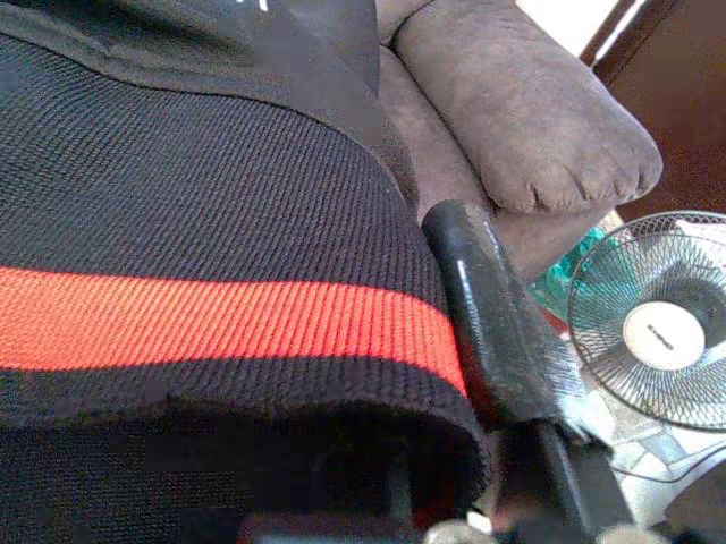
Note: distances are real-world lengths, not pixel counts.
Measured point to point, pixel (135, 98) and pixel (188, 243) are 1.5 in apart.
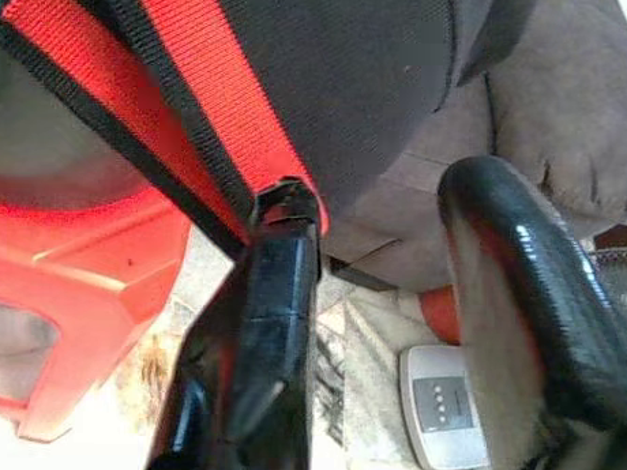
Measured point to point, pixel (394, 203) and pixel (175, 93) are 25.6 in apart.
